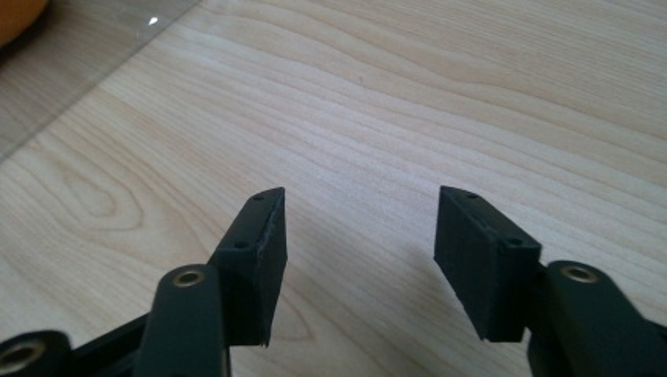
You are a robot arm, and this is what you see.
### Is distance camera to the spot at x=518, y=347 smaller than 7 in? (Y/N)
Y

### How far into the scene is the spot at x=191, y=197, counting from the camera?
about 5.3 in

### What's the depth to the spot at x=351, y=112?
about 5.8 in

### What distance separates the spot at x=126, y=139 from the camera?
about 5.8 in

